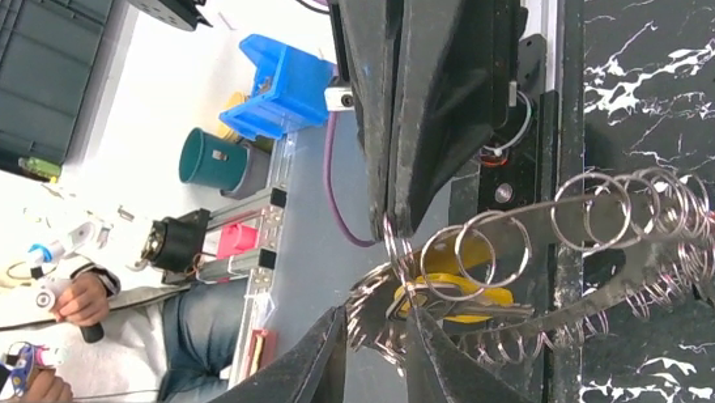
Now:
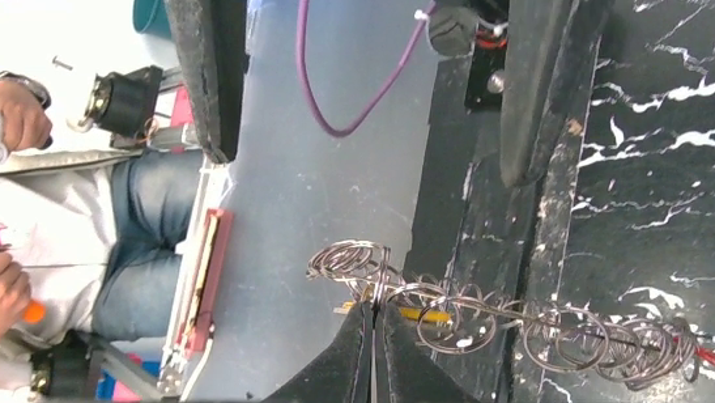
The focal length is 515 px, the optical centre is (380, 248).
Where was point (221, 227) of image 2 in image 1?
[266, 345]
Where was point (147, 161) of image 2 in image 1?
[195, 293]
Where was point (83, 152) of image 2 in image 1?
[138, 291]
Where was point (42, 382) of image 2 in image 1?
out of view
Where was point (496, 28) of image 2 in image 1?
[496, 150]
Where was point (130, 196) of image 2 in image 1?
[179, 327]
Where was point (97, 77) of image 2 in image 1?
[154, 222]
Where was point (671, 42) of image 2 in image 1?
[642, 147]
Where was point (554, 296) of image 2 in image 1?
[579, 377]
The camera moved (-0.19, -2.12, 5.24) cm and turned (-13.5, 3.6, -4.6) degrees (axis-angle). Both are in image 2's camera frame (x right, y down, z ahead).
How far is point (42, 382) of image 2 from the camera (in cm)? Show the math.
Same point in image 1: out of view, so can't triangulate
Depth ≈ 91.5 cm
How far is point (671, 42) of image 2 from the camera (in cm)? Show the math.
Same point in image 1: (642, 147)
Lens distortion: small
Corrected for the turn = (642, 147) rotated by (13.5, -3.6, 4.6) degrees = (632, 40)
Shift in x = 632 - 671 = -39 px
Pixels from centre = 632 - 380 = 252 px
Depth = (focal length * move right - pixels from centre * move ahead) / shift = (515 * (-0.19) - 252 * 5.24) / (-39) = (-97.85 - 1320.48) / (-39) = -1418.33 / (-39) = 36.4 cm
